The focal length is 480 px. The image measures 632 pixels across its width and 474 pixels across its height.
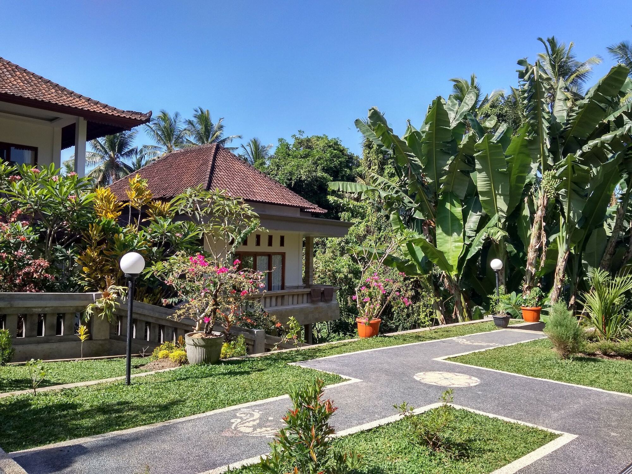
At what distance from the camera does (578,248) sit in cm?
1504

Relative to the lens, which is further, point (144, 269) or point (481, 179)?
point (481, 179)

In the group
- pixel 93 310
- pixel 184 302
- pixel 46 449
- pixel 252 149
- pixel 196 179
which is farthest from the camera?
pixel 252 149

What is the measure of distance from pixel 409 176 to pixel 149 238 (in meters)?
8.75

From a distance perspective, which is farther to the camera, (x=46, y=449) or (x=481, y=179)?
(x=481, y=179)

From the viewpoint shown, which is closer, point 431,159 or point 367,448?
point 367,448

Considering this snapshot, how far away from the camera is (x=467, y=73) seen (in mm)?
22156

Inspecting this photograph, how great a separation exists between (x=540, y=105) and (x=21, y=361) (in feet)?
45.7

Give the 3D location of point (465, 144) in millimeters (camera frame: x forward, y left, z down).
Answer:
(14680, -4578, -2844)

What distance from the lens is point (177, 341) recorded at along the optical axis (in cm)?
1014

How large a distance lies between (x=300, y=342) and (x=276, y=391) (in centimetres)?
480

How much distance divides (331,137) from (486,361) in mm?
27712

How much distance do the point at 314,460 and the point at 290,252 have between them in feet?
54.3

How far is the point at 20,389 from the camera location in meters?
6.67

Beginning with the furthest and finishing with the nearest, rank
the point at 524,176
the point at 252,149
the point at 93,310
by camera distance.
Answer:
the point at 252,149, the point at 524,176, the point at 93,310

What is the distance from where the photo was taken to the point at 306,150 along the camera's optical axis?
3300 cm

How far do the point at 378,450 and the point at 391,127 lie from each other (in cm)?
1428

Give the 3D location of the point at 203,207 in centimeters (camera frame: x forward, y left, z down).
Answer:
(1351, 317, -82)

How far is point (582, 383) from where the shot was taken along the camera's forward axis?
24.3ft

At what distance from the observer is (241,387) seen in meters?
6.89

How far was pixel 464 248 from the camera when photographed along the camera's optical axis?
15164 mm

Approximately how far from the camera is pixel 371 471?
4.06 metres

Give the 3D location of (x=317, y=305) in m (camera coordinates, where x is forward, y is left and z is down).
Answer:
(18.22, -0.04, 2.60)
